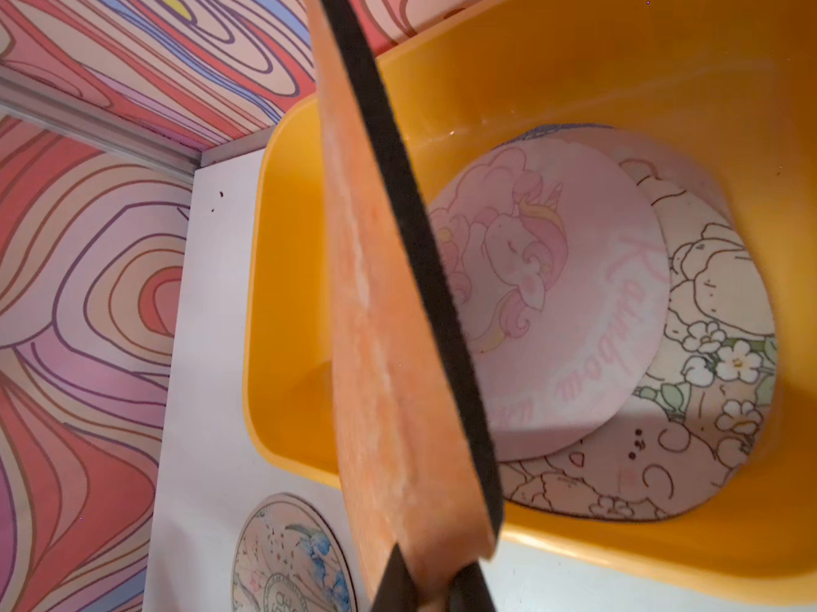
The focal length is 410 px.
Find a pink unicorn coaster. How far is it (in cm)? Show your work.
Position in the image: (545, 225)
Opposite edges: (521, 141), (602, 423)
Size in pixels = √((602 - 521)² + (423 - 141)²) = 293 px
True size ≈ 16.4 cm
Depth = focal length × true size / size in pixels = 410 × 16.4 / 293 = 22.9 cm
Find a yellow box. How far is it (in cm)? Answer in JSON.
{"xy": [761, 64], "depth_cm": 20.5}
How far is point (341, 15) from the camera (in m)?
0.067
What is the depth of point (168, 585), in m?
0.492
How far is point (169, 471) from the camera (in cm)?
51.6
